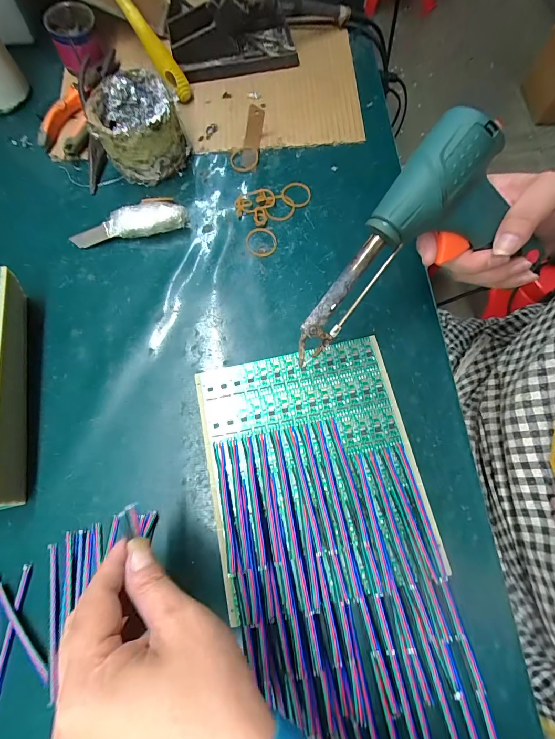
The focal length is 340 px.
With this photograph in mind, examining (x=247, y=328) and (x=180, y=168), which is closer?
(x=247, y=328)

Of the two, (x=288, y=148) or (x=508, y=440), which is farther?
(x=288, y=148)

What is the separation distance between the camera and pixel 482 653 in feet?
0.778

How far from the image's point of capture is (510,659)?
238 mm

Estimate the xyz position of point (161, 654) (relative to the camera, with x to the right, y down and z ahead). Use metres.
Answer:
(-0.051, 0.126, 0.153)

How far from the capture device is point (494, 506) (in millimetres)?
278

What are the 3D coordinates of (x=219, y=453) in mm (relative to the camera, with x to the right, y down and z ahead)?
(-48, 71, 286)

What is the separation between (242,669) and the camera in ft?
0.517

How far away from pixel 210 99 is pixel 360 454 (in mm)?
432

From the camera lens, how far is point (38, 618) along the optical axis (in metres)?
0.253

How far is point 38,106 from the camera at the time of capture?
413mm

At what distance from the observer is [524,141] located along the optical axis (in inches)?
54.02

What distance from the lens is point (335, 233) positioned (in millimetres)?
349

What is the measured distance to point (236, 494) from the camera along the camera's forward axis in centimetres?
27.6

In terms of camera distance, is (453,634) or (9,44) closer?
(453,634)

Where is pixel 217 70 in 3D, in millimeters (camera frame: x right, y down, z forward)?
(-72, -356, 403)

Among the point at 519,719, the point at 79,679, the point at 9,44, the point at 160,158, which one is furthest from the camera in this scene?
the point at 9,44

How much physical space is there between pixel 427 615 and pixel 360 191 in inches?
15.09

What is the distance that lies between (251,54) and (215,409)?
0.432 meters

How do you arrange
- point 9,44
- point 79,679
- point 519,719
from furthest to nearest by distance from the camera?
point 9,44 > point 519,719 > point 79,679

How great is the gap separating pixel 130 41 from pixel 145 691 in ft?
2.069

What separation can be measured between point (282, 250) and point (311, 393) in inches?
5.94

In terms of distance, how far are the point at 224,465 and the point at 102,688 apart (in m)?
0.153
